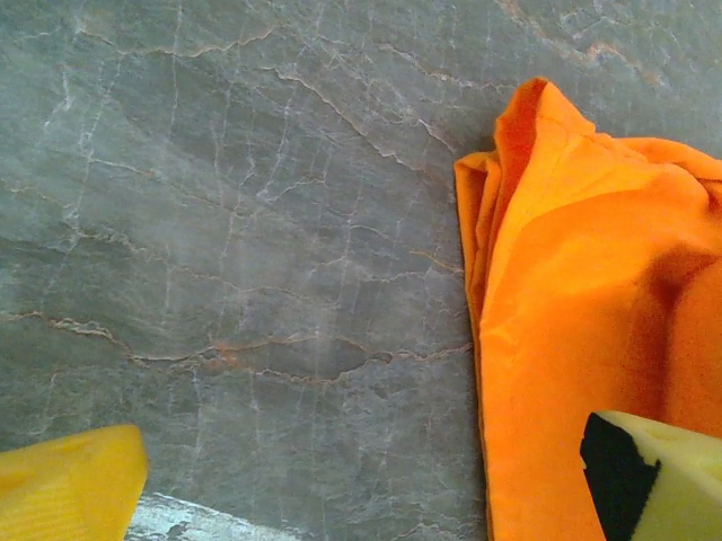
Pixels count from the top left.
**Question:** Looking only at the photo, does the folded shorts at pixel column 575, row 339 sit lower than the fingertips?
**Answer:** No.

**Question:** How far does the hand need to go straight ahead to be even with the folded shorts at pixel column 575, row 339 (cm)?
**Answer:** I'd say 12.7 cm.

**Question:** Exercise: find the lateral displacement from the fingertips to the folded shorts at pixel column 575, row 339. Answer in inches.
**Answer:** From here, 4.5 in to the right.

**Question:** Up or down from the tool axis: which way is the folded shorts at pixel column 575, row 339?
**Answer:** Move the gripper down.

